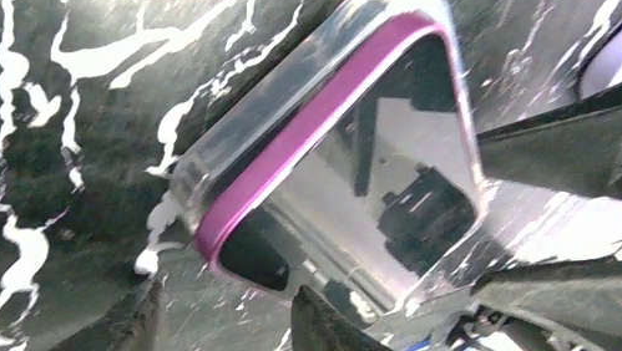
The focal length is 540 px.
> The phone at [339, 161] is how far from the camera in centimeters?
12.5 centimetres.
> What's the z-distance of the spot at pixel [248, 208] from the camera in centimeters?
11.2 centimetres.
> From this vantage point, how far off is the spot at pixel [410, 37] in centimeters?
11.3 centimetres.
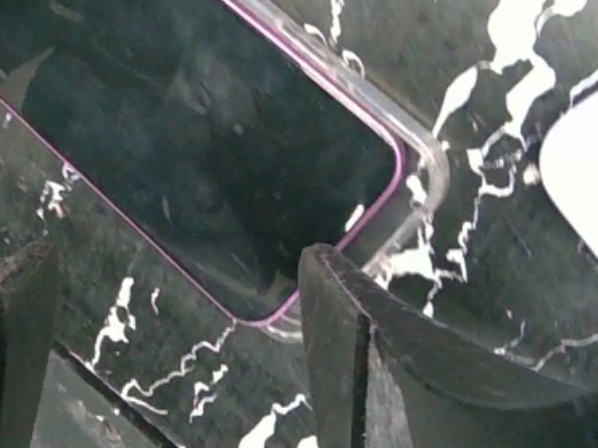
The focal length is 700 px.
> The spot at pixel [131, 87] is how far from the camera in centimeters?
19.5 centimetres.
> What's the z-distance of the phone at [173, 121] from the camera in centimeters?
19.3 centimetres.
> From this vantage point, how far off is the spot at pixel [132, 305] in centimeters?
24.3 centimetres.
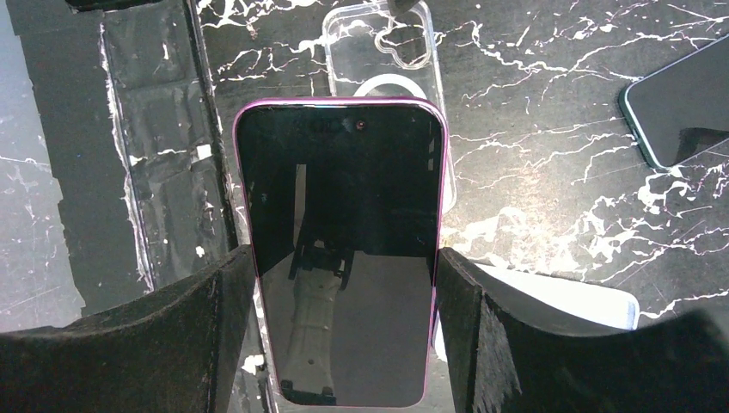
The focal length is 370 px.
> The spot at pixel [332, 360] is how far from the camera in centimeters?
16.0 centimetres.
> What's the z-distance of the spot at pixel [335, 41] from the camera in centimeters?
27.8 centimetres.
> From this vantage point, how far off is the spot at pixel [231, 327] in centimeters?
11.8 centimetres.
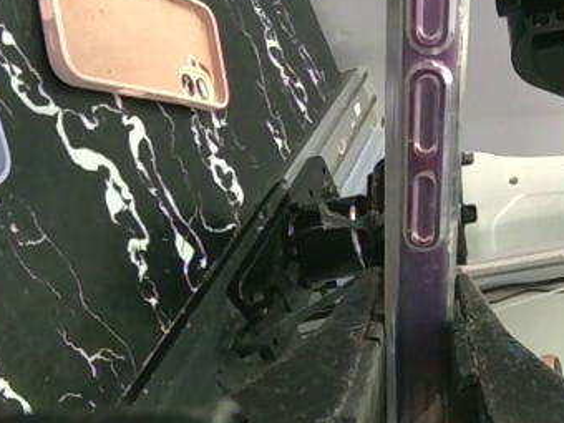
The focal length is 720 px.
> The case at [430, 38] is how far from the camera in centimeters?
8.8 centimetres.
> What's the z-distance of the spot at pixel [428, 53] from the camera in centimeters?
8.9 centimetres.
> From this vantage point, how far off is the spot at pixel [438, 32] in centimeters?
8.8 centimetres.
